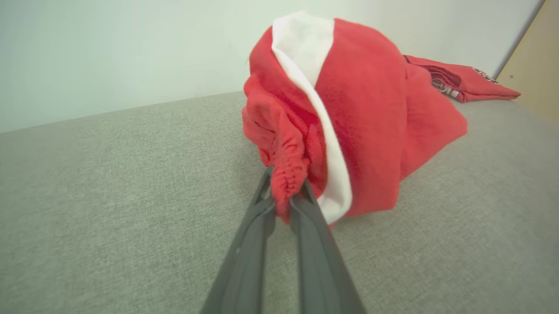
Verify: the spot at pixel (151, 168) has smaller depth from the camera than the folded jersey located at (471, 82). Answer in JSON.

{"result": true}

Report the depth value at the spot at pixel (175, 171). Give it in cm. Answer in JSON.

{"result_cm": 18.4}

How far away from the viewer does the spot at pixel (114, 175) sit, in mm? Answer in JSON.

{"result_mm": 178}

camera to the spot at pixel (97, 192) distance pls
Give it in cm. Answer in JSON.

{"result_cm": 16.4}

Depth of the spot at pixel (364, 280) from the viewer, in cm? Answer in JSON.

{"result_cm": 13.1}

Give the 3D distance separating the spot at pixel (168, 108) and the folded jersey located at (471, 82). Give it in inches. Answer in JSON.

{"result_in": 19.7}

